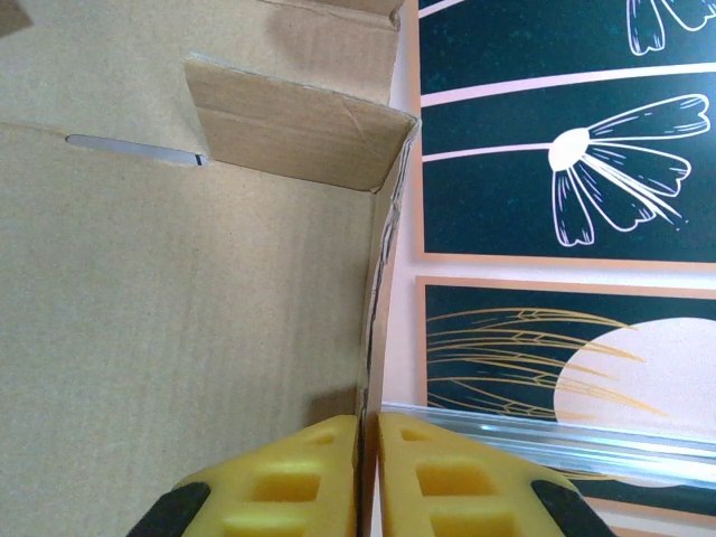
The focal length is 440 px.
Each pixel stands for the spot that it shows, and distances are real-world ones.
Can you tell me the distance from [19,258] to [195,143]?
0.184 feet

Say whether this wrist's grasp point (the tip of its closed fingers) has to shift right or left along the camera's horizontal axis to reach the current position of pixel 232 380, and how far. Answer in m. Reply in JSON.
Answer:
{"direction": "left", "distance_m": 0.037}

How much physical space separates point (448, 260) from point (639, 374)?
0.268 meters

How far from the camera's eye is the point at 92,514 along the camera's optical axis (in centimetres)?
10.9

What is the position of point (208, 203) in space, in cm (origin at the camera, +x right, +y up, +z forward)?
(-4.3, 2.0, 12.6)

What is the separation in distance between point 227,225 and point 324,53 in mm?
62

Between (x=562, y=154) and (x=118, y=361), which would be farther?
(x=562, y=154)

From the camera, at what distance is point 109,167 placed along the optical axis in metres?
0.124

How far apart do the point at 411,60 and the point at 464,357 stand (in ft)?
1.169

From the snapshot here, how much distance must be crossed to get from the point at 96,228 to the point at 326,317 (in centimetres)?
6.8

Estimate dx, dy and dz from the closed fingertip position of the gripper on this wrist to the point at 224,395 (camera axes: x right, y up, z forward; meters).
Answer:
(-0.039, 0.000, 0.029)

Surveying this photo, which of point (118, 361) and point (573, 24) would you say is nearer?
point (118, 361)

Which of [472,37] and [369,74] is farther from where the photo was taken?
[472,37]

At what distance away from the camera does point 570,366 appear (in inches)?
21.09

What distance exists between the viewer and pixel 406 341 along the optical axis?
1.887 ft

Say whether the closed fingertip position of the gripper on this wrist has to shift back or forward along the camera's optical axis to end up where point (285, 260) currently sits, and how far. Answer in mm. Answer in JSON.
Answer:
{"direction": "forward", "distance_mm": 38}

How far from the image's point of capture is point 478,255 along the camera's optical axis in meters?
0.485

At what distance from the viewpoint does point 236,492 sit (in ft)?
0.204

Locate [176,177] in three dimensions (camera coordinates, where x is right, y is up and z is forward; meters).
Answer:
(-0.052, 0.027, 0.125)

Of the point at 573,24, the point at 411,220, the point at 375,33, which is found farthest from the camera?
the point at 411,220

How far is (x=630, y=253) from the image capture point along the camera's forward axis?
443mm

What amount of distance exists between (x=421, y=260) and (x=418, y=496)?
1.478 ft

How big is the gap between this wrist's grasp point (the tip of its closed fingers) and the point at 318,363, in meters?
0.040

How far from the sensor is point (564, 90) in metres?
0.379

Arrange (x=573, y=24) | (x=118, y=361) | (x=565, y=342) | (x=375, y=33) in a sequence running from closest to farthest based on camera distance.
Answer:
(x=118, y=361) → (x=375, y=33) → (x=573, y=24) → (x=565, y=342)

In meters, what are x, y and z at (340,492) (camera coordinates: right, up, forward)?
(-0.002, -0.031, 0.062)

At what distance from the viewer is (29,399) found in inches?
4.28
